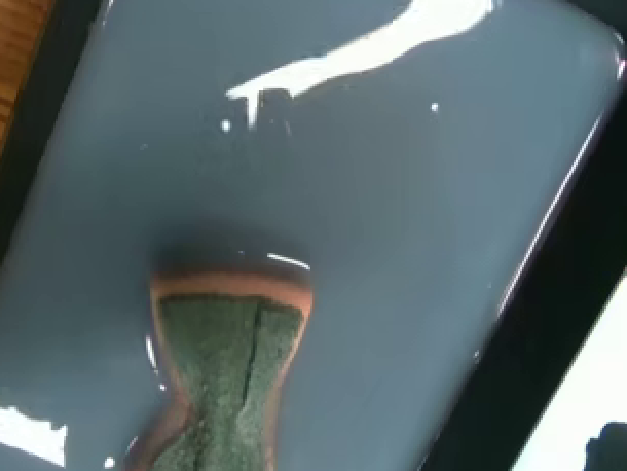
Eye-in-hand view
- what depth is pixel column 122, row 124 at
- 208 mm.
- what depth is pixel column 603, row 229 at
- 227 mm.
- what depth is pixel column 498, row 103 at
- 230 mm.
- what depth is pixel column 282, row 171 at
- 222 mm.
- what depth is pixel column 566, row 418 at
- 269 mm.
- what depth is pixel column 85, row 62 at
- 200 mm.
